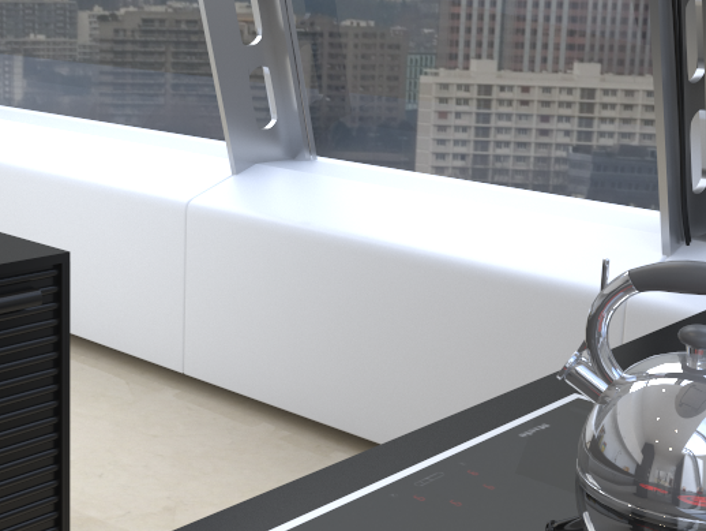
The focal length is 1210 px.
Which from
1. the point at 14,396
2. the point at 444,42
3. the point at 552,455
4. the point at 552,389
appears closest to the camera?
the point at 552,455

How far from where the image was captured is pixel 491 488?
1230mm

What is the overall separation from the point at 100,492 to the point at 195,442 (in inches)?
16.9

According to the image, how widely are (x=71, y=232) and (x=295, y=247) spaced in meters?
1.09

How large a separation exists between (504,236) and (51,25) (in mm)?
2430

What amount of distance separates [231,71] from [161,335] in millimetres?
911

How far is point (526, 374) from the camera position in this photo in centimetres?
314

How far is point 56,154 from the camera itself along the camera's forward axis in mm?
4481

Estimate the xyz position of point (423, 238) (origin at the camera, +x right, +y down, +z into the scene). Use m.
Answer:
(0.19, -0.08, 3.37)

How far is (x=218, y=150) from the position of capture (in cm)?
433

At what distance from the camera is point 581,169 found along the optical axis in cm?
350

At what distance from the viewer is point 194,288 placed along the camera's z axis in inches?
154

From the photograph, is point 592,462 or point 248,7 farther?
point 248,7

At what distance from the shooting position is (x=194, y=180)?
4021 mm

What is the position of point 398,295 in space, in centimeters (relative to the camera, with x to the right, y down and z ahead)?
(12, 8, 337)

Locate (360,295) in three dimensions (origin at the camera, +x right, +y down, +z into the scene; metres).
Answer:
(0.02, 0.08, 3.46)

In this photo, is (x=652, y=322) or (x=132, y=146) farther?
(x=132, y=146)

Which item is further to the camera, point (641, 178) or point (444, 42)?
point (444, 42)

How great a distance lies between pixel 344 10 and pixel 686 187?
1.30 metres

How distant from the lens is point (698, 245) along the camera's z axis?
3094 millimetres

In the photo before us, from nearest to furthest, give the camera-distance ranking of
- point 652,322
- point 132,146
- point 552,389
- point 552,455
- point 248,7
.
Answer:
point 552,455 < point 552,389 < point 652,322 < point 248,7 < point 132,146

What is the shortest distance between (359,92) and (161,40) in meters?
0.94

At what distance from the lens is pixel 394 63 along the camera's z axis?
3.77m
